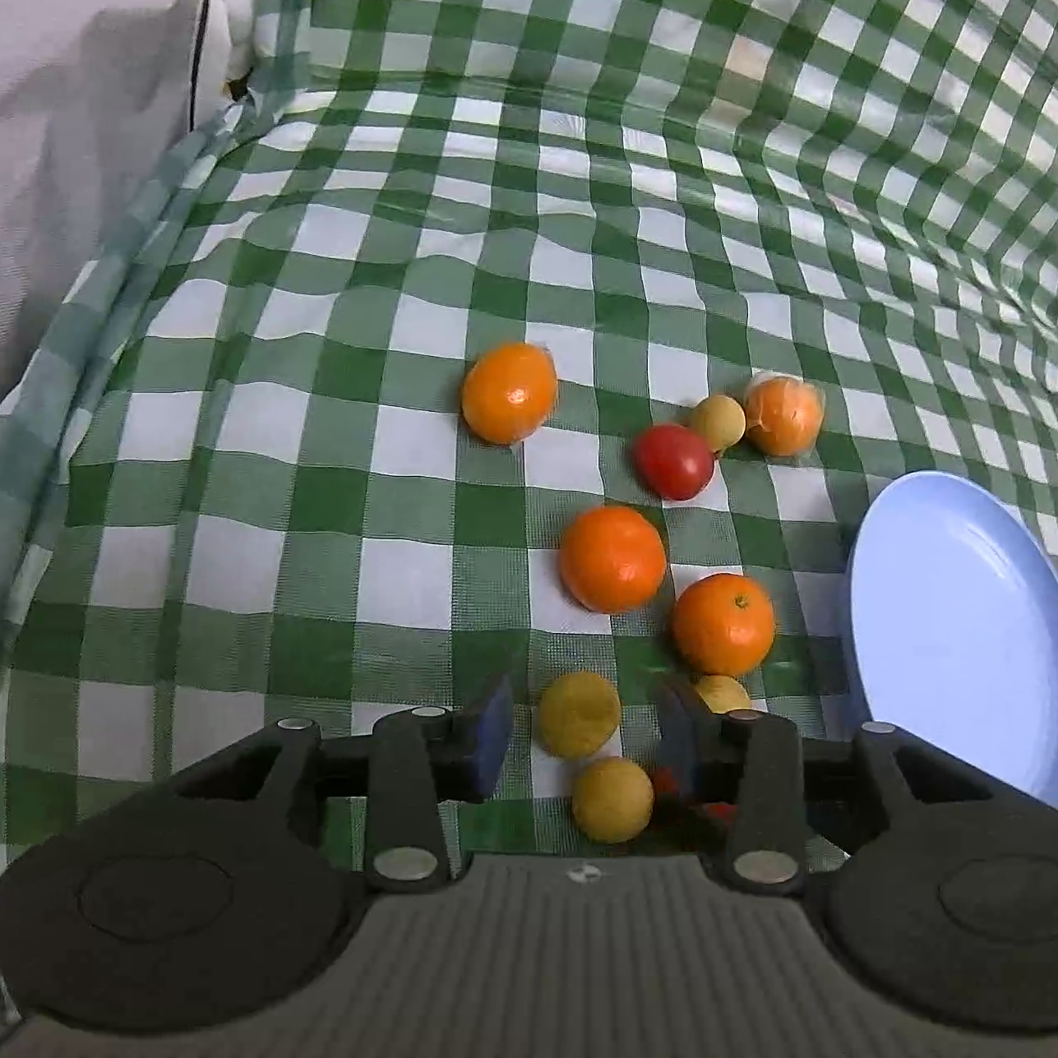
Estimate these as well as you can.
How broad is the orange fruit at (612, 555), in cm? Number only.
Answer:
3.8
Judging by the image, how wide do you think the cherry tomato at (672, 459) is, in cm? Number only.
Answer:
3.4
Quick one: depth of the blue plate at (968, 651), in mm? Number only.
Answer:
275
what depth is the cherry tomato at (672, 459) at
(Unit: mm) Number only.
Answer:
252
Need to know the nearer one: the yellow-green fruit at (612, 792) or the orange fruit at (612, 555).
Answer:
yellow-green fruit
